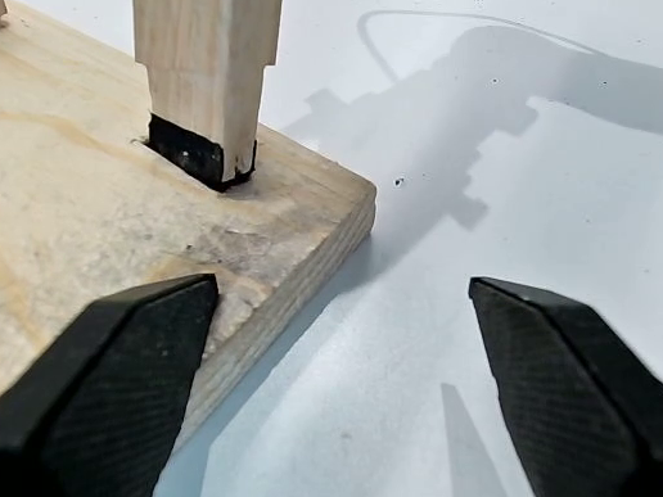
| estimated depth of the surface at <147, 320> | 0.070 metres |
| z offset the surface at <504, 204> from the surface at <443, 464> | 0.059 metres |
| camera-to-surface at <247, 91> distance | 0.114 metres |
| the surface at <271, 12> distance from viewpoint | 0.106 metres |
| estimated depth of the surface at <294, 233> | 0.110 metres |
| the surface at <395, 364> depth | 0.116 metres |
